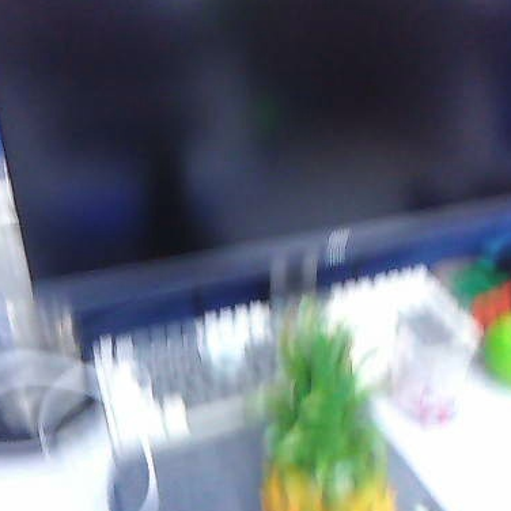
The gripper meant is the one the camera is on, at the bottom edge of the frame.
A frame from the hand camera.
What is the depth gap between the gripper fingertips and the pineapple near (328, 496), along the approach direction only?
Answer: Approx. 218 mm.
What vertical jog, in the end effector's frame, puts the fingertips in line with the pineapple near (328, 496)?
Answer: Down 255 mm.
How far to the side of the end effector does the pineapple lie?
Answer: Right 68 mm.
